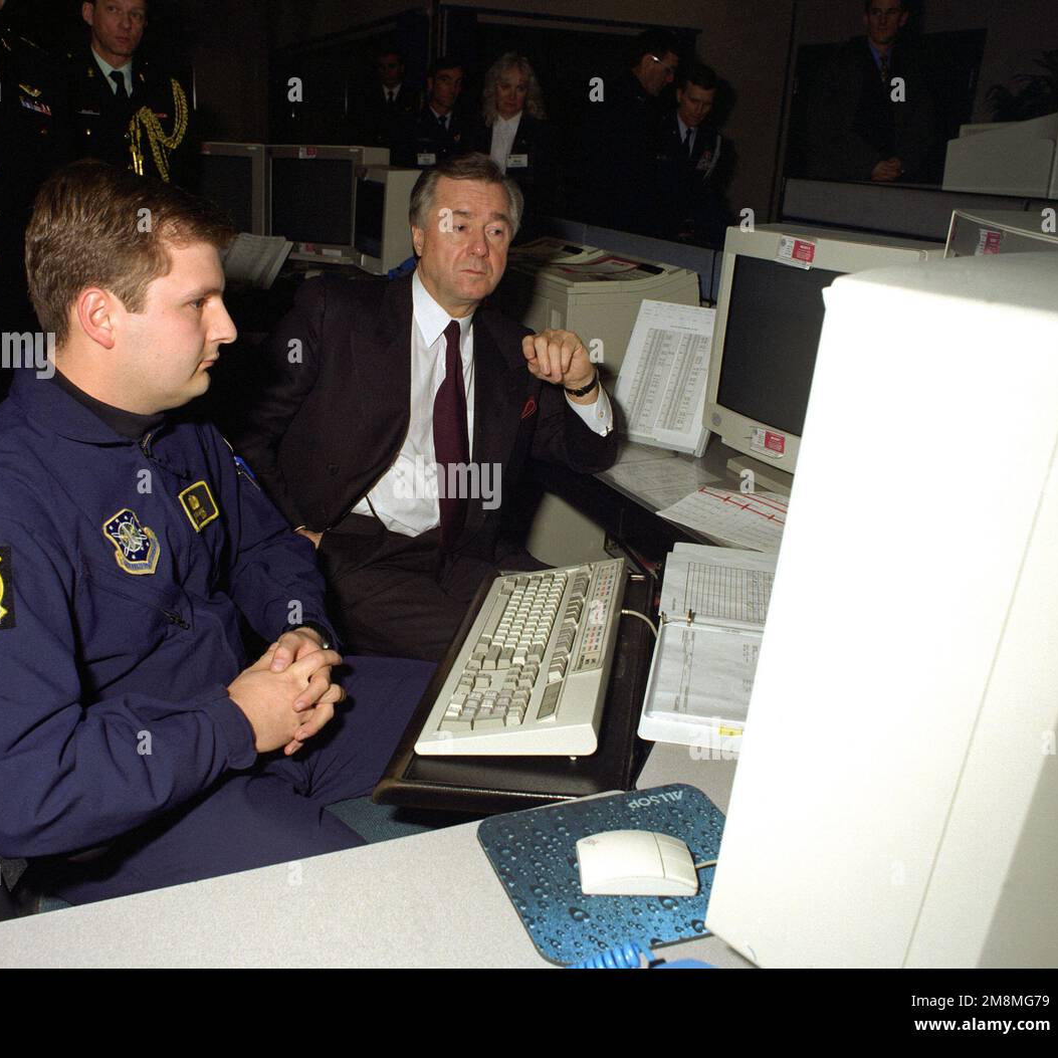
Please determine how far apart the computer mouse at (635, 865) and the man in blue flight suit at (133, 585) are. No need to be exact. Approximately 30 inches.
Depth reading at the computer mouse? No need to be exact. Approximately 47 inches.
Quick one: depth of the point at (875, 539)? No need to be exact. Approximately 38 inches.
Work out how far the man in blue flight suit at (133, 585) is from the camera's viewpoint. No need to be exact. Approximately 62 inches.
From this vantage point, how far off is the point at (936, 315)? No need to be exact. Approximately 36 inches.
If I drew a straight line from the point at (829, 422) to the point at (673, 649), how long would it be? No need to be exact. Approximately 23 inches.
